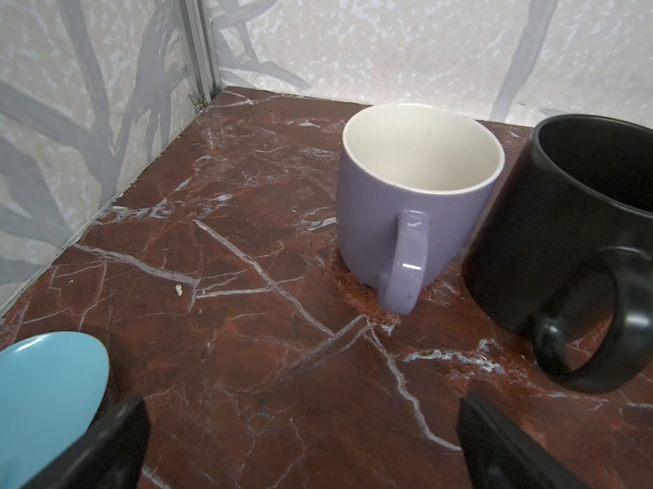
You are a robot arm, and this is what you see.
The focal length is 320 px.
[INFO] d_depth(the point at (92,170), the point at (13,252)): 6 centimeters.
[INFO] the point at (540,415) distance to camera: 18 centimeters.
[INFO] the point at (597,342) distance from viewpoint: 21 centimeters.
[INFO] 3D dist the point at (122,323) to the point at (220,103): 28 centimeters.
[INFO] depth of the point at (122,323): 19 centimeters.
[INFO] the point at (150,144)–the point at (92,170) distance: 9 centimeters.
